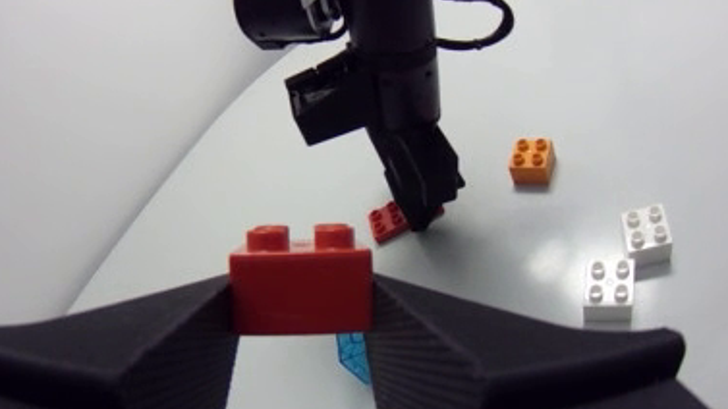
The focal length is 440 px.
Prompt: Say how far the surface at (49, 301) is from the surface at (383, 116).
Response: They're about 0.611m apart.

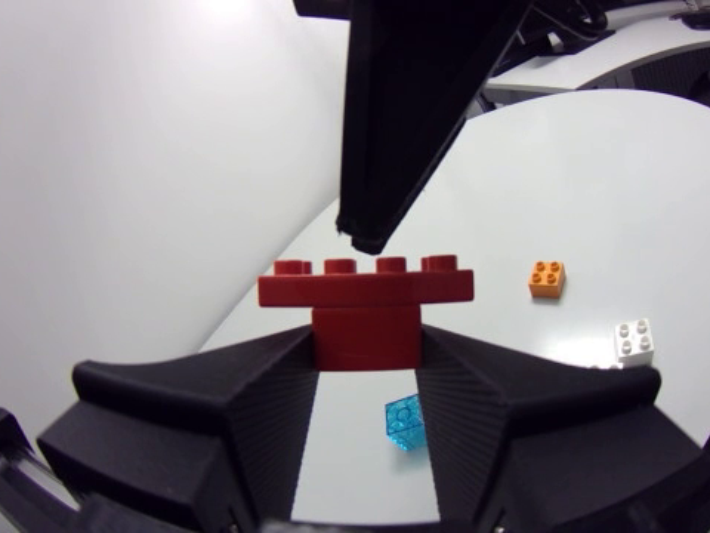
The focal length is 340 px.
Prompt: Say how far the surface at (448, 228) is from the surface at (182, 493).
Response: They're about 0.487m apart.

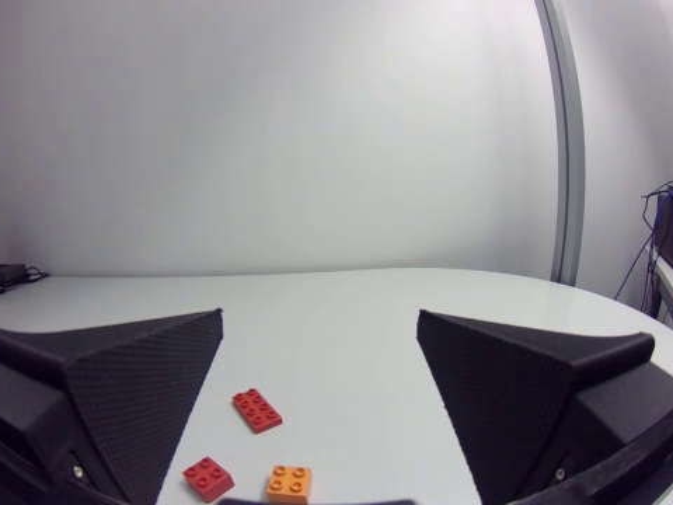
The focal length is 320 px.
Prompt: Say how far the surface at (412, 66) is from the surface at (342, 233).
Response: They're about 0.468m apart.

